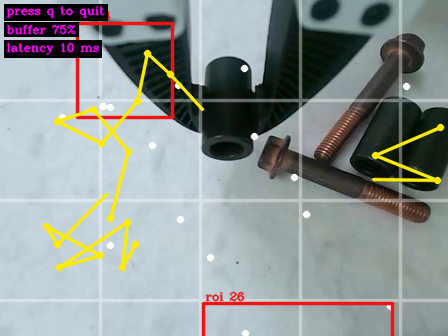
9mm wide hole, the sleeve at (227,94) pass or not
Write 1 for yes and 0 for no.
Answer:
0
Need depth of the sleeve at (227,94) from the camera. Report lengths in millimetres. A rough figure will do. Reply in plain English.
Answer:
Close to 118mm.
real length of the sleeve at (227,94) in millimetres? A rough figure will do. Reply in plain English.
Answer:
About 41mm, I think.
